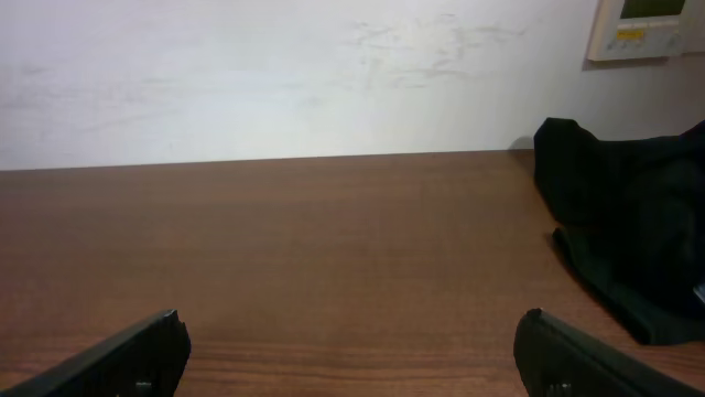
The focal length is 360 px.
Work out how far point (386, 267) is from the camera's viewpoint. 36.6 cm
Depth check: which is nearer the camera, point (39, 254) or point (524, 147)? point (39, 254)
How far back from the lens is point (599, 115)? 58.1 cm
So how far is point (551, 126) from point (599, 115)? 13.3 cm
